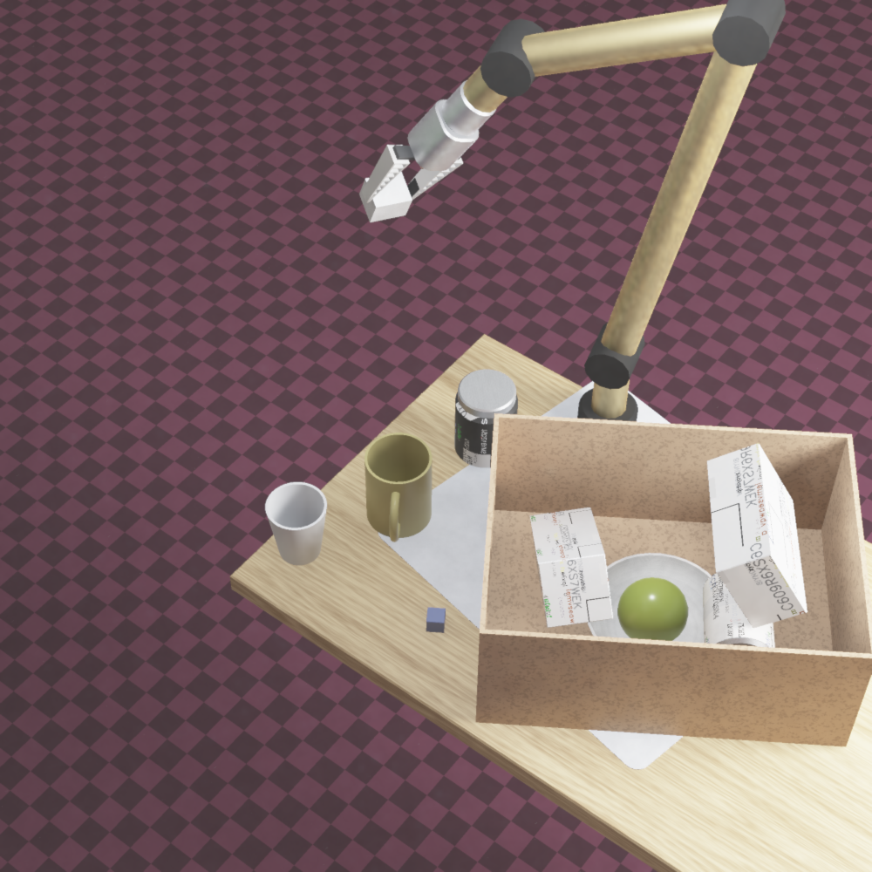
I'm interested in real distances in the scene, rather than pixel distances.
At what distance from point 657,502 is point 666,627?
0.199 metres

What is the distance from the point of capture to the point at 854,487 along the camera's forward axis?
73.27 inches

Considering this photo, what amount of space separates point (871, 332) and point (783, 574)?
1.695 m

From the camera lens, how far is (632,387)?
322.6cm

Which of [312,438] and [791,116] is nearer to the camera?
[312,438]

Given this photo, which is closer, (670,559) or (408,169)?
(670,559)

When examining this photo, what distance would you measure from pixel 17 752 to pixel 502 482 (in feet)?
3.623

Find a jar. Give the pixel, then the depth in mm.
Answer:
[480,413], 2023 mm

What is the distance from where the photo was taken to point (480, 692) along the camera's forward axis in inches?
71.49

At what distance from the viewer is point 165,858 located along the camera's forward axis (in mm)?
2582

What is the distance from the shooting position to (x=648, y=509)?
6.660 ft

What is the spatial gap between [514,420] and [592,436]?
0.301 ft

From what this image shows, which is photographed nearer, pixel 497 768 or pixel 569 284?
pixel 497 768

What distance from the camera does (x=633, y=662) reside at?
1.752 metres

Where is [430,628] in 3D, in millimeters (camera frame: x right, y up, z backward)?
(-6, -217, -1934)

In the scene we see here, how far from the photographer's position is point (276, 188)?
3595 mm

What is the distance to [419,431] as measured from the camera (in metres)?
2.140

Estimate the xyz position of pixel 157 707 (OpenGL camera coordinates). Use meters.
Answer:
(-0.449, -0.438, -2.757)

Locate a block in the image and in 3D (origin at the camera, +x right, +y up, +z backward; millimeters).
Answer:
(388, 200), at (-55, 273, -1988)
